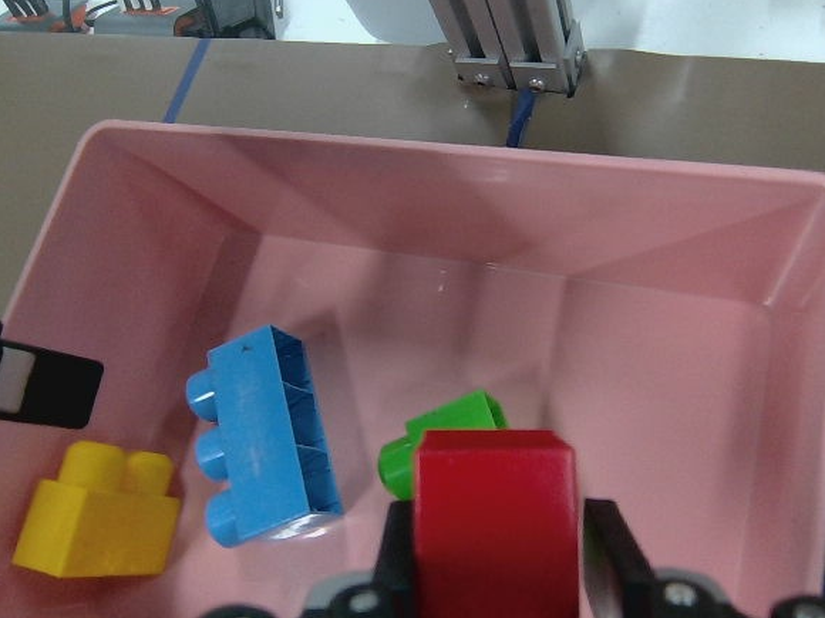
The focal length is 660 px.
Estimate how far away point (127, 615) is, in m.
0.336
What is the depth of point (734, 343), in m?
0.289
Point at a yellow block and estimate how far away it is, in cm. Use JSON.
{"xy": [103, 520], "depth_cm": 30.1}
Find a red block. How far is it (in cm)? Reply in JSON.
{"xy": [495, 503], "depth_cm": 12.1}
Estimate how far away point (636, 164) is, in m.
0.222
